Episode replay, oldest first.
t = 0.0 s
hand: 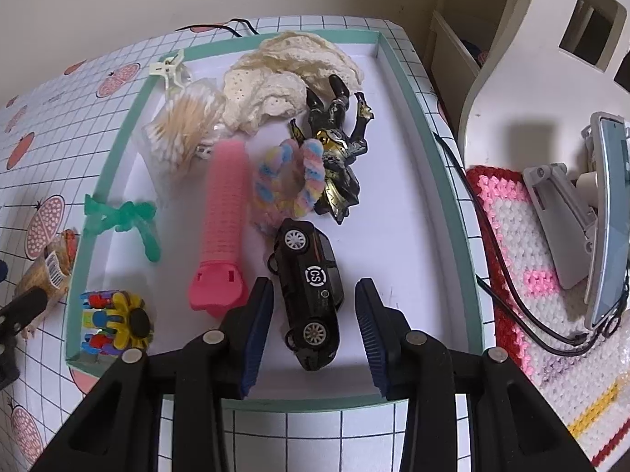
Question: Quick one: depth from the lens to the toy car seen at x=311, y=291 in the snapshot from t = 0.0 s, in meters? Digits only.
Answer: 0.117

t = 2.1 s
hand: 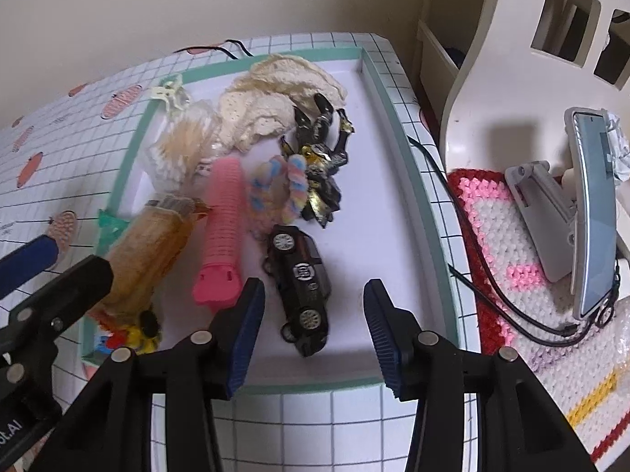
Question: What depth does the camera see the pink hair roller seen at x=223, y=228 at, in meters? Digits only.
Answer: 0.161

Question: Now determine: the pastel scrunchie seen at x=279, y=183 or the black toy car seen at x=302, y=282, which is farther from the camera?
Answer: pastel scrunchie

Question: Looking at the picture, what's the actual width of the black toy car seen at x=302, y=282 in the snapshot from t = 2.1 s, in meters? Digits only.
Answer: 0.028

